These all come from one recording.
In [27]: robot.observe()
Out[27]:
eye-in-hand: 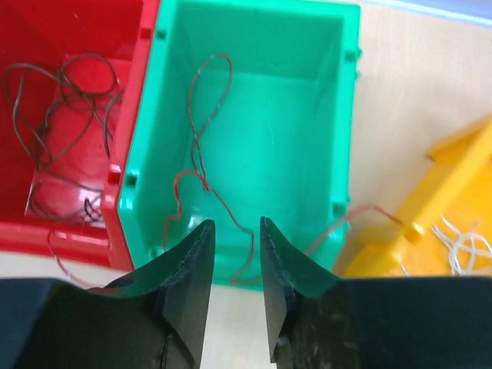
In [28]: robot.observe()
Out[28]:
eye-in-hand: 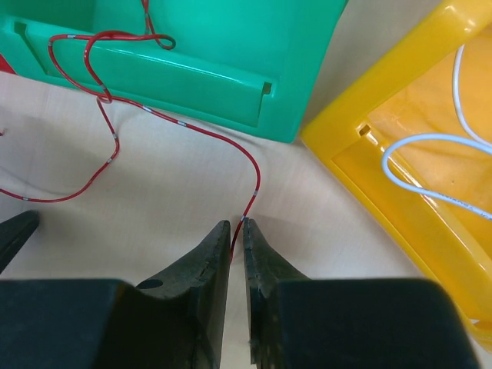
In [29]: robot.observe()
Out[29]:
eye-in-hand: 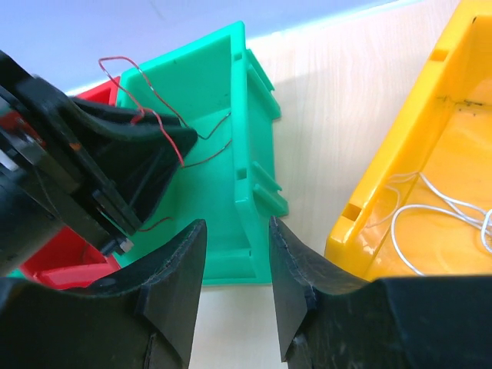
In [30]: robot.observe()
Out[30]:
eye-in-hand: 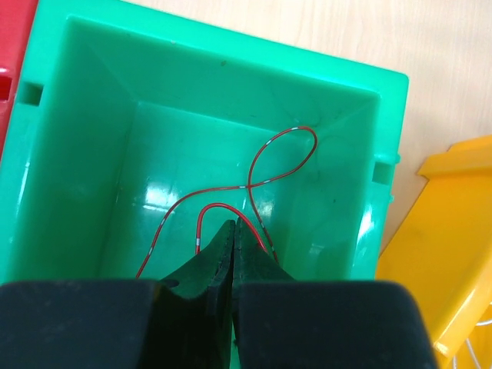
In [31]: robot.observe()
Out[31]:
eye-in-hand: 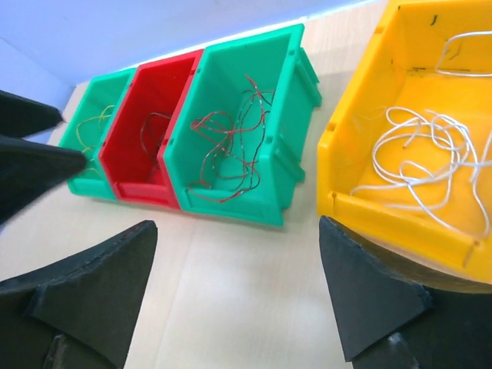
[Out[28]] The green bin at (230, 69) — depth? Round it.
About 10cm.

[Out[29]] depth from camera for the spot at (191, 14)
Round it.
31cm.

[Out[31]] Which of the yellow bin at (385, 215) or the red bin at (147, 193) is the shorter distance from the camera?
Looks like the yellow bin.

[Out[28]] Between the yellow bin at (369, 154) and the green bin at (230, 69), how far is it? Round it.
Just about 6cm.

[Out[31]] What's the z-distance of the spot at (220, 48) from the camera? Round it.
The spot at (220, 48) sits about 33cm away.

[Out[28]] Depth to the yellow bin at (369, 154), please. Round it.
Roughly 11cm from the viewpoint.

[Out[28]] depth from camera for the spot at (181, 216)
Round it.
The depth is 16cm.

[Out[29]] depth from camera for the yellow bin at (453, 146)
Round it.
Somewhere near 19cm.

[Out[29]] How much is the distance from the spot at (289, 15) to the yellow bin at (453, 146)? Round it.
I get 20cm.

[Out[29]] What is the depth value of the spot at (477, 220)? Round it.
Roughly 17cm.

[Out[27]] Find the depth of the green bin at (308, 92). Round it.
About 24cm from the camera.

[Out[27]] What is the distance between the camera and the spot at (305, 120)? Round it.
Close to 24cm.

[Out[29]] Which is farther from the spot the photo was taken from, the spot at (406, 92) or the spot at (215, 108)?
The spot at (215, 108), by depth.

